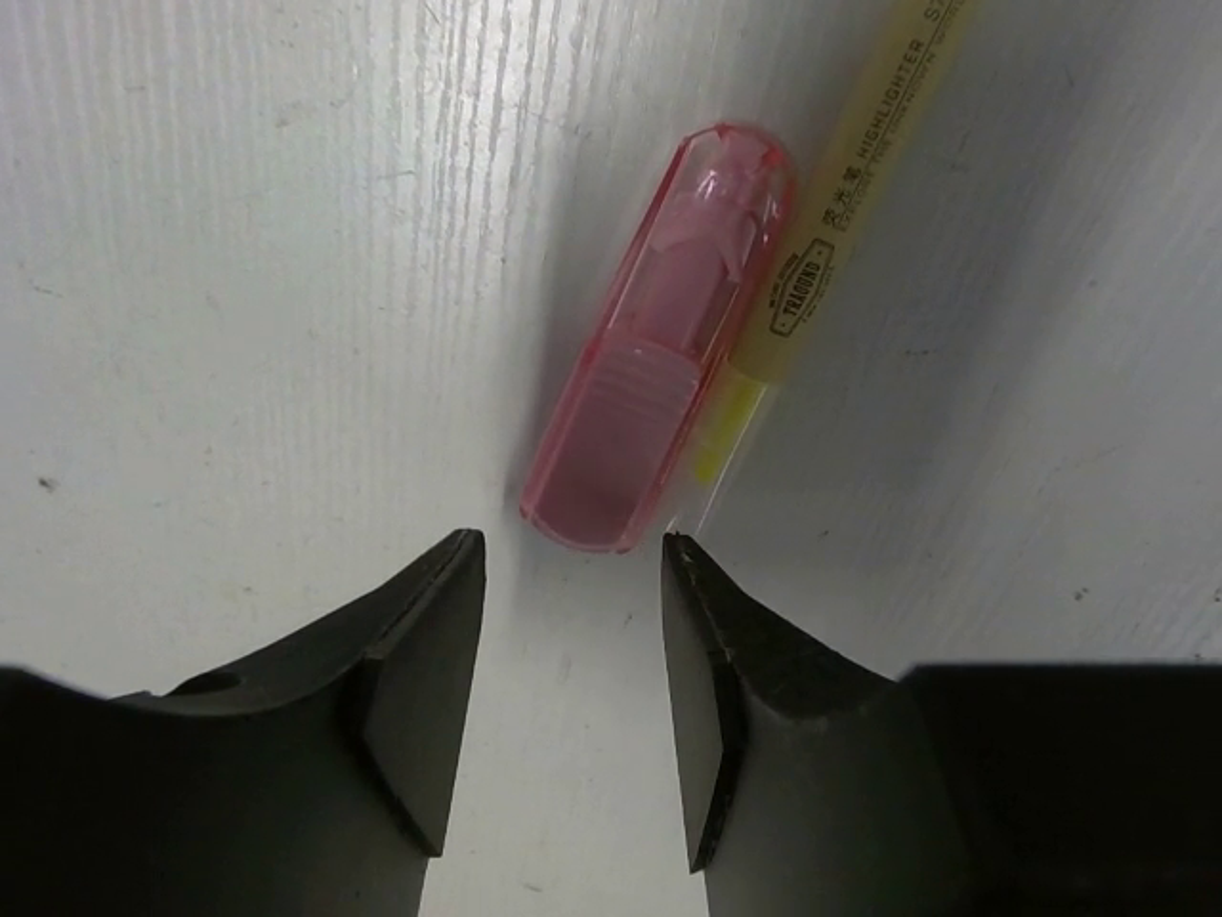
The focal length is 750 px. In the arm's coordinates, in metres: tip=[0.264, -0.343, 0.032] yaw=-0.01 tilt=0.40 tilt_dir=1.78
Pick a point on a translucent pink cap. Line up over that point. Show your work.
Translucent pink cap: at (659, 363)
Where the gripper would land: (574, 528)
Offset right in the picture ≈ 0.017 m
Offset up in the picture ≈ 0.037 m
Picture right, in the arm's axes = (cos(yaw), sin(yaw)) = (cos(-0.01), sin(-0.01)) = (1.000, -0.010)
Picture up, in the arm's axes = (-sin(yaw), cos(yaw)) = (0.010, 1.000)
Move = offset right × picture right + offset up × picture up = 0.017 × (1.000, -0.010) + 0.037 × (0.010, 1.000) = (0.017, 0.037) m
New position = tip + move = (0.264, -0.343) + (0.017, 0.037) = (0.281, -0.306) m
Length of the move = √(0.017² + 0.037²) = 0.041 m
Lined up before the move (within 0.02 m)? 0.041 ≥ 0.02, so no
